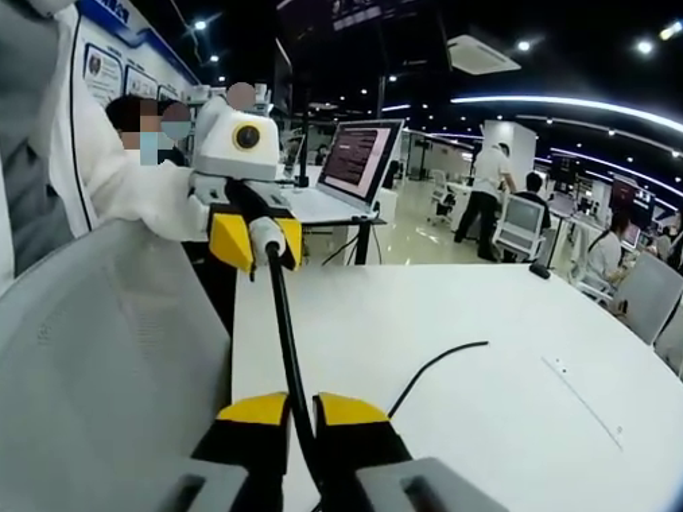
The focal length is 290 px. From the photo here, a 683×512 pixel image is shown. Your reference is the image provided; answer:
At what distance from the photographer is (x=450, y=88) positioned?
14.140ft

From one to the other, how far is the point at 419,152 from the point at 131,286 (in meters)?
5.81

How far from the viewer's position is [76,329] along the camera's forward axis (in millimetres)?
149

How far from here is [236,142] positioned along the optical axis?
0.24 meters

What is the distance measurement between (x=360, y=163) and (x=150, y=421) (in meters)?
0.71

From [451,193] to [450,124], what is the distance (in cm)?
185.7

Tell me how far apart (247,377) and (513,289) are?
2.585 feet

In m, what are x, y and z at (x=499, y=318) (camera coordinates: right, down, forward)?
(0.376, 0.141, 0.584)

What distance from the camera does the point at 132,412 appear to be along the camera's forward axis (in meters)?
0.18

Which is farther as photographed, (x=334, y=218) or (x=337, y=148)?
(x=337, y=148)

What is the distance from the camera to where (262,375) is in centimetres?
36.1

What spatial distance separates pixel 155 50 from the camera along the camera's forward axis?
2050mm

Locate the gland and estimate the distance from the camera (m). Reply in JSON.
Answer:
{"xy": [264, 236], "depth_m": 0.177}

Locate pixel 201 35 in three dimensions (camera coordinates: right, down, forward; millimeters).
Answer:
(-1779, -3077, 2646)

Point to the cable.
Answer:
(284, 333)

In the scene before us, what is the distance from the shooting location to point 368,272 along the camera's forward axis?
0.73m

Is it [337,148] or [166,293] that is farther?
[337,148]

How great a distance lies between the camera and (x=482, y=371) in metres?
0.41

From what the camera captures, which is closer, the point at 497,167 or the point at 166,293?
the point at 166,293
